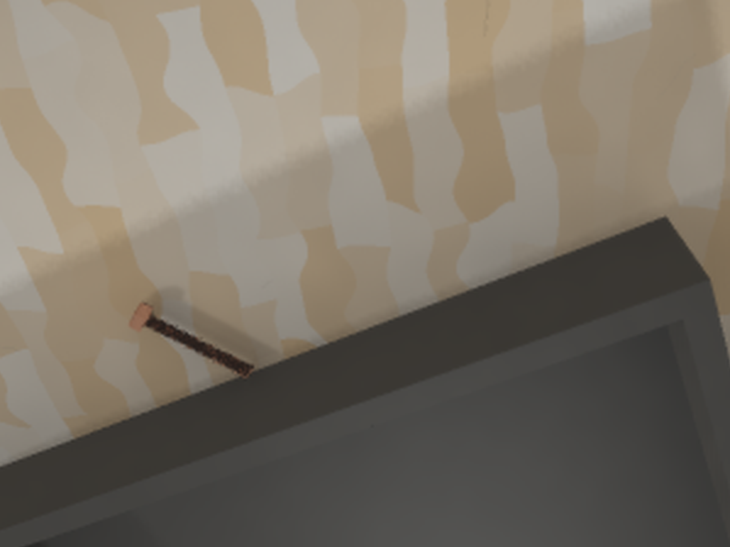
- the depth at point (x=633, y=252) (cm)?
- Maybe 15.3 cm.
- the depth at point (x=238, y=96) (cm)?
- Maybe 15.6 cm.
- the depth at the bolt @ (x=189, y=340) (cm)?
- Maybe 17.8 cm.
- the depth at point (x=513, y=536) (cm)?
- Maybe 20.3 cm.
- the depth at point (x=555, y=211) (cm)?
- Maybe 16.2 cm.
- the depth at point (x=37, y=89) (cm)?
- Maybe 15.9 cm.
